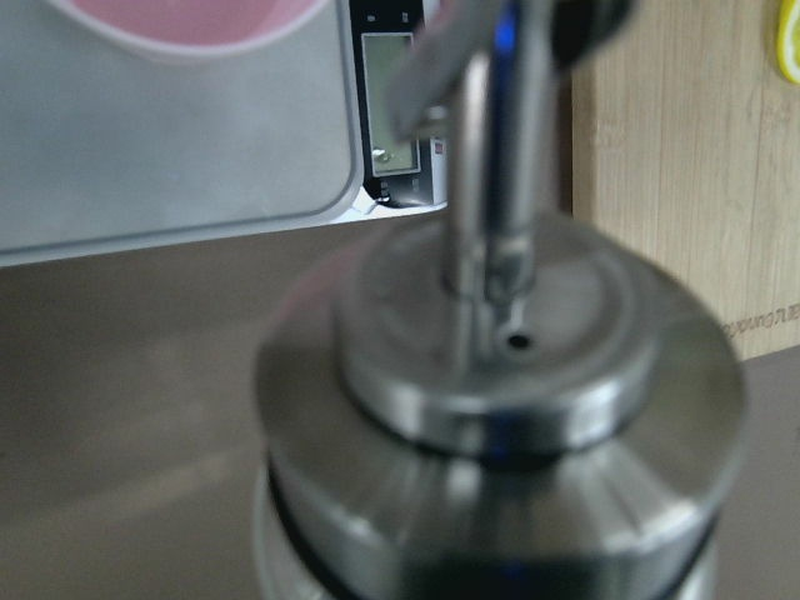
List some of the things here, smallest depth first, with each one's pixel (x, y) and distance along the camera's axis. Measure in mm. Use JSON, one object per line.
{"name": "digital kitchen scale", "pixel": [104, 148], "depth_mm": 186}
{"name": "wooden cutting board", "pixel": [686, 128], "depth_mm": 293}

